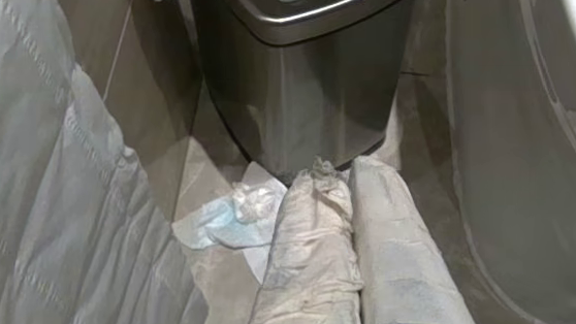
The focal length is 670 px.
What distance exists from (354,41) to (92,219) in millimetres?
389

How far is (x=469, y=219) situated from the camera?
0.749 meters

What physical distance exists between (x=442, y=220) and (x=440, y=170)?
0.212ft

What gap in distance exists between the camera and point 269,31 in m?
0.562

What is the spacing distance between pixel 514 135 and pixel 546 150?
0.204 ft

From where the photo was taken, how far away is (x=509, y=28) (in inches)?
19.54

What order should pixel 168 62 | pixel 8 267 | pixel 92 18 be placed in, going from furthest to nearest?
1. pixel 168 62
2. pixel 92 18
3. pixel 8 267

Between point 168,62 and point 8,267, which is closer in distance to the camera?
point 8,267

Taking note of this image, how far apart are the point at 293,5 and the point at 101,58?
6.27 inches

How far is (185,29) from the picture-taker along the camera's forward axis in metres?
0.767

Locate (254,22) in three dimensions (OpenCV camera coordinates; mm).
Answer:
(-27, -112, 562)

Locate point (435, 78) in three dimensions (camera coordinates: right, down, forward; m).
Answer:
(0.188, -0.105, 0.881)

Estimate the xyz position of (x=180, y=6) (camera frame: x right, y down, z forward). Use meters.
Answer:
(-0.114, -0.163, 0.734)

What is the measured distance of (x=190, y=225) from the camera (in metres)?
0.784

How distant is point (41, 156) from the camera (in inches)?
8.24

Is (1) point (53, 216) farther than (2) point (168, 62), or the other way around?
(2) point (168, 62)

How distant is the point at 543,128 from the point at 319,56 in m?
0.213

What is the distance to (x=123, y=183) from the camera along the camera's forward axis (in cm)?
28.1

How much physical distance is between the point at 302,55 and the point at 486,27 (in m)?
0.153

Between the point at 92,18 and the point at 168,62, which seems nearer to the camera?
the point at 92,18

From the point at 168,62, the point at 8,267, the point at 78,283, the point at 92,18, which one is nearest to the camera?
the point at 8,267

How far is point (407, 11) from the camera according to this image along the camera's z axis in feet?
2.008

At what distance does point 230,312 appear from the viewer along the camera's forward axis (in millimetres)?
736
